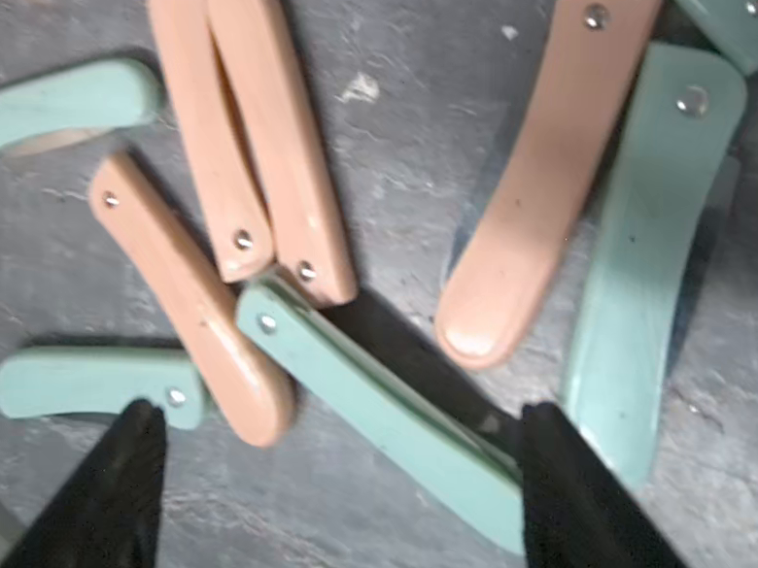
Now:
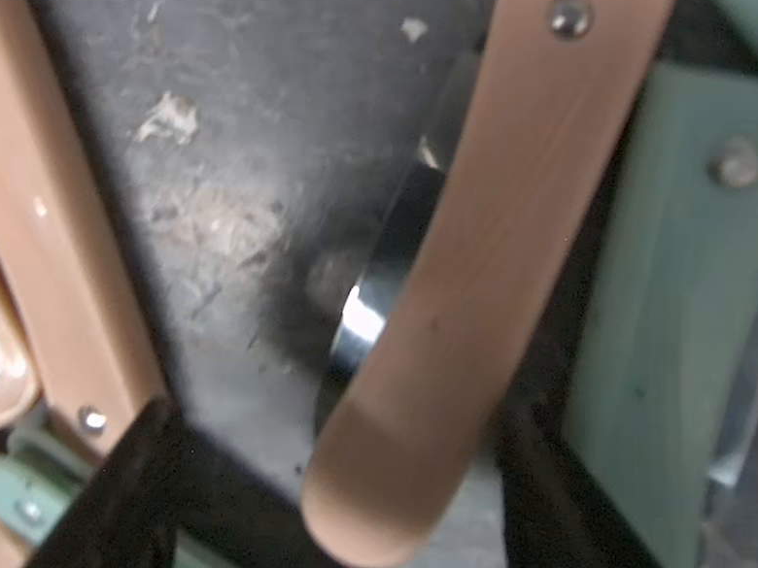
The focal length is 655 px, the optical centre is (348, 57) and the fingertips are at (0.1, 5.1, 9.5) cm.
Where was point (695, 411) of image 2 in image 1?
[668, 252]
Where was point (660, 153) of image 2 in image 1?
[647, 95]
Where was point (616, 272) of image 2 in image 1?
[623, 167]
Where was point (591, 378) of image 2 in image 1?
[612, 235]
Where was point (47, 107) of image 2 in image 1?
[293, 80]
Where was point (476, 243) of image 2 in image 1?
[542, 151]
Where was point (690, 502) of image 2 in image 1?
[667, 307]
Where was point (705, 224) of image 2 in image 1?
[674, 137]
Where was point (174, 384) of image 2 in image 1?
[355, 257]
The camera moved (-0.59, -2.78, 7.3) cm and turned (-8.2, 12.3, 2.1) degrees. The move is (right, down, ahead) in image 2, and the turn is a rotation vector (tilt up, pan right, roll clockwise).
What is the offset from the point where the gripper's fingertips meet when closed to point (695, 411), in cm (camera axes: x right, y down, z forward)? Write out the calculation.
Match in image 1: (668, 252)
Lens distortion: small
With the camera's turn undone = (668, 252) rotated by (8.2, -12.3, -2.1) degrees = (506, 135)
Parallax in y = 135 - 411 = -276 px
Pixels from centre = 135 - 57 = 78 px
Depth = (focal length * move down - pixels from centre * move ahead) / parallax = (655 * (-2.78) - 78 * 7.3) / (-276) = (-1820.9 - 569.4) / (-276) = -2390.3 / (-276) = 8.7 cm
Right of the camera ≈ 4.6 cm
Down from the camera ≈ 4.4 cm
From the fingertips = (right, down, depth) - fingertips = (4.6, 4.4, 8.7) - (0.1, 5.1, 9.5) = (4.5, -0.7, -0.8) cm
Between the fingers? maybe
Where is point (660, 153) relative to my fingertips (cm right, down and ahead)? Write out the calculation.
Match in image 1: (647, 95)
Lens distortion: small
With the camera's turn undone = (647, 95) rotated by (8.2, -12.3, -2.1) degrees = (490, -6)
Parallax in x = 490 - 660 = -170 px
Pixels from centre = 490 - 348 = 142 px
Depth = (focal length * move right - pixels from centre * move ahead) / parallax = (655 * (-0.59) - 142 * 7.3) / (-170) = (-386.45 - 1036.6) / (-170) = -1423.05 / (-170) = 8.4 cm
Right of the camera = (x - centre x) * depth / focal length = (660 - 348) * 8.4 / 655 = 4.0 cm
Down from the camera = (y - centre y) * depth / focal length = (153 - 57) * 8.4 / 655 = 1.2 cm
From the fingertips = (right, down, depth) - fingertips = (4.0, 1.2, 8.4) - (0.1, 5.1, 9.5) = (3.9, -3.9, -1.1) cm
Between the fingers? no
